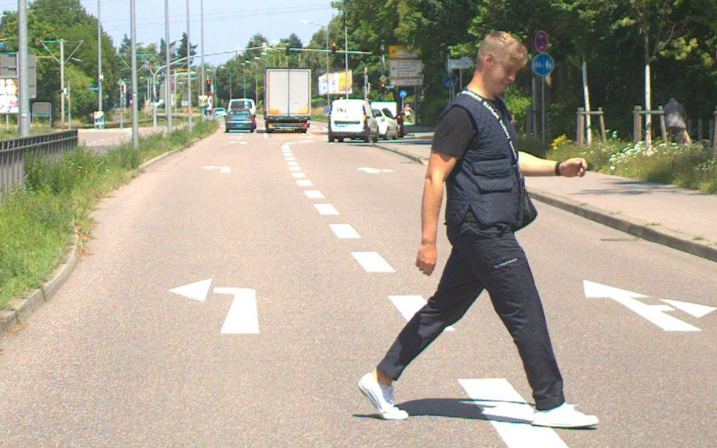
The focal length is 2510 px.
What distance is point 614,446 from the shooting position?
432 inches

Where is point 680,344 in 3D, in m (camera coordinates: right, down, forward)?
(2.01, 0.75, 15.76)

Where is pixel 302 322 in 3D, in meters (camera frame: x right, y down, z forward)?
(-0.38, 0.67, 17.25)

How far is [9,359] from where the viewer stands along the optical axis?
578 inches

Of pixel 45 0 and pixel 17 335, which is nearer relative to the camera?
pixel 17 335

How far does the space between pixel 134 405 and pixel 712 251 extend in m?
14.2

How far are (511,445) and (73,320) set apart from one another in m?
6.75

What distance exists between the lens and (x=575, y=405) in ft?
37.7

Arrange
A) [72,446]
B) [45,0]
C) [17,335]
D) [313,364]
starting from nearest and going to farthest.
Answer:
1. [72,446]
2. [313,364]
3. [17,335]
4. [45,0]

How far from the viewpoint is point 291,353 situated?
49.7ft

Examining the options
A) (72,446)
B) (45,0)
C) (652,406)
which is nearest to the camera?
(72,446)

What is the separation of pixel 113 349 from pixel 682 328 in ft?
13.1

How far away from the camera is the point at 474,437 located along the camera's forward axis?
11492 millimetres

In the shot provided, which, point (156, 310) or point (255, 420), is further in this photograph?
point (156, 310)

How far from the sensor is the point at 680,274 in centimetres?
2255

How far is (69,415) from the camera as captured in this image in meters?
12.1

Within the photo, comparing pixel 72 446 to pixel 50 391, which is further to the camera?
pixel 50 391

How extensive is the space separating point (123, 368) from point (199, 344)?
52.9 inches

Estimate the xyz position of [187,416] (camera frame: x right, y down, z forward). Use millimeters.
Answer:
(-827, 921, 12128)

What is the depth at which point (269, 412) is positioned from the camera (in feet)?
40.0

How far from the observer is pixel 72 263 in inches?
829

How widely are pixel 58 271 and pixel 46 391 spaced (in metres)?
6.69

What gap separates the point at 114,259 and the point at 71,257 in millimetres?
2179
